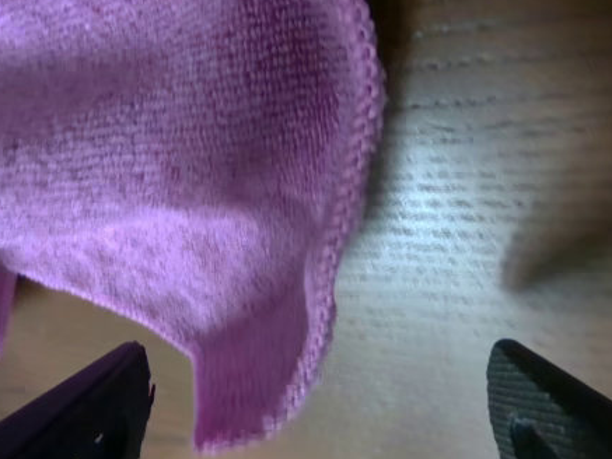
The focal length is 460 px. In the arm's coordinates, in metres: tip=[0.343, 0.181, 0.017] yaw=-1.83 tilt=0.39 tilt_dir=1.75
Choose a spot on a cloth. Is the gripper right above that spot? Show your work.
Cloth: at (125, 104)
Going straight down, the gripper lands at: (314, 368)
Gap right in the picture ≈ -0.047 m
Gap up in the picture ≈ 0.048 m
Picture right, in the arm's axes = (cos(yaw), sin(yaw)) = (cos(-1.83), sin(-1.83)) = (-0.256, -0.967)
Picture up, in the arm's axes = (-sin(yaw), cos(yaw)) = (0.967, -0.256)
Move = gap right × picture right + gap up × picture up = -0.047 × (-0.256, -0.967) + 0.048 × (0.967, -0.256) = (0.058, 0.033) m
Target = tip + move = (0.343, 0.181) + (0.058, 0.033) = (0.401, 0.214) m
Distance to move = √(0.058² + 0.033²) = 0.067 m
Lined up (within 0.02 m)? 0.067 ≥ 0.02, so no
